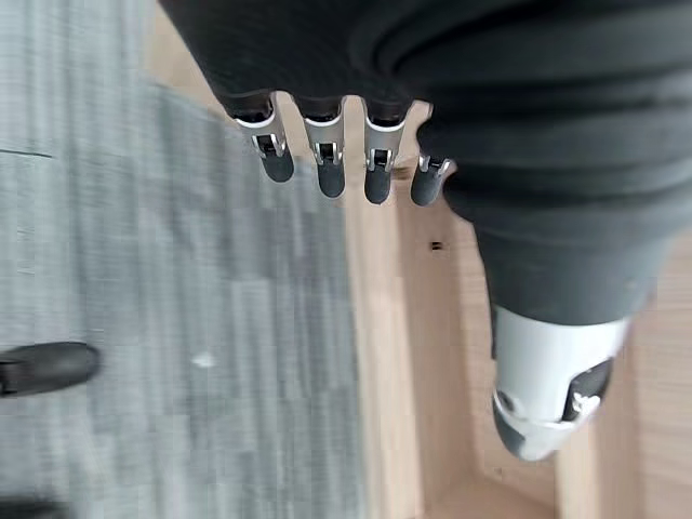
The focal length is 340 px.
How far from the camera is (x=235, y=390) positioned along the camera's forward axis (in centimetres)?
63.8

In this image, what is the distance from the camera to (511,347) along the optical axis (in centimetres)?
7.7

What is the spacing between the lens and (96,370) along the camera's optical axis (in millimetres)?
515

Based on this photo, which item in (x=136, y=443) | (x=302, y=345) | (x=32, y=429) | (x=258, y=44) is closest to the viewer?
(x=258, y=44)

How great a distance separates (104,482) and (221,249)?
406mm

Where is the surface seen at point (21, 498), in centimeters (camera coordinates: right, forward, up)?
(-45.8, 45.7, -30.4)

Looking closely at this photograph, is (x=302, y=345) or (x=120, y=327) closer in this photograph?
(x=120, y=327)

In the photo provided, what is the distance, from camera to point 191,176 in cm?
60.6

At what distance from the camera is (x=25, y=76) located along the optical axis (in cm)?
47.6

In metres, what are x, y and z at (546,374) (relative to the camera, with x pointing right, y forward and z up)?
(0.042, 0.074, -0.021)

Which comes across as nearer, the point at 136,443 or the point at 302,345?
the point at 136,443

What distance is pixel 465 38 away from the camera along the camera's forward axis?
47 millimetres

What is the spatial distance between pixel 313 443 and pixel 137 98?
73.0 cm

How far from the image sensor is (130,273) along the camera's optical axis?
0.55m

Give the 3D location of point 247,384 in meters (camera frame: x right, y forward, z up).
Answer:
(-0.205, 0.653, -0.203)

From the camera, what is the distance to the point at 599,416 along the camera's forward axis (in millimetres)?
521

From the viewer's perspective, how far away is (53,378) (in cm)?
48.2

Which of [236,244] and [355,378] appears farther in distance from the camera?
[355,378]

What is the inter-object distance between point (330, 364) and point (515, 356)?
72.2cm

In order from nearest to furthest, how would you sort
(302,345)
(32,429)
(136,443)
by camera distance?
(32,429), (136,443), (302,345)

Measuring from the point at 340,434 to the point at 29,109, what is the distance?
0.80 m

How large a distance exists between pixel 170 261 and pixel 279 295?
0.691 ft

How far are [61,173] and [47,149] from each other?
36 mm
